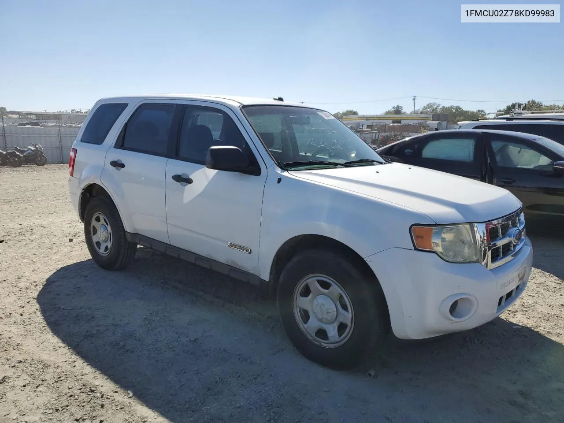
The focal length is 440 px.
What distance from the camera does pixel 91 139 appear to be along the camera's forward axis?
5.21 m

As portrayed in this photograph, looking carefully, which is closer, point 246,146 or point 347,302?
point 347,302

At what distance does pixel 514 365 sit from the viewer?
3.28 metres

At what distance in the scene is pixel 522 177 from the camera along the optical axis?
641 centimetres

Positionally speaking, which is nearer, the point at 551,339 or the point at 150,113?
the point at 551,339

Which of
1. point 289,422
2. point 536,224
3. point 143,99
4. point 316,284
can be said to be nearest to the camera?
point 289,422

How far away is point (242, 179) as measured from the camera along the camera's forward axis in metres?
3.55

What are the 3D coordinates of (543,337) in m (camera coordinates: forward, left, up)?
(3.70, -2.19, -1.05)

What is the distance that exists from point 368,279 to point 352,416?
835 millimetres

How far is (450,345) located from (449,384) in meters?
0.58

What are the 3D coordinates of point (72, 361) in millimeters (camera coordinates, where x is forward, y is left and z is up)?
(3266, 1552, -1109)

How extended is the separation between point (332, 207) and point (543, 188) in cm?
465

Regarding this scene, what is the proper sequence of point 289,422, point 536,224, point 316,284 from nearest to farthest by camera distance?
point 289,422, point 316,284, point 536,224

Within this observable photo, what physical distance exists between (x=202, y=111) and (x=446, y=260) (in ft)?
8.48

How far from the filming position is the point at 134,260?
561 cm

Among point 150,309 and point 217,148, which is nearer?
point 217,148

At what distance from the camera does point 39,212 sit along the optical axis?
8.61 meters

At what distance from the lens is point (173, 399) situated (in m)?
2.83

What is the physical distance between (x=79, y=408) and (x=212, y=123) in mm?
2473

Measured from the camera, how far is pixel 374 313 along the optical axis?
9.30 ft

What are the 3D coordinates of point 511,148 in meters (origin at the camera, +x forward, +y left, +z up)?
(6.60, -3.43, 0.94)

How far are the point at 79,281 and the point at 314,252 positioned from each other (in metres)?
3.07

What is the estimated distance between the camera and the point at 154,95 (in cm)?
473
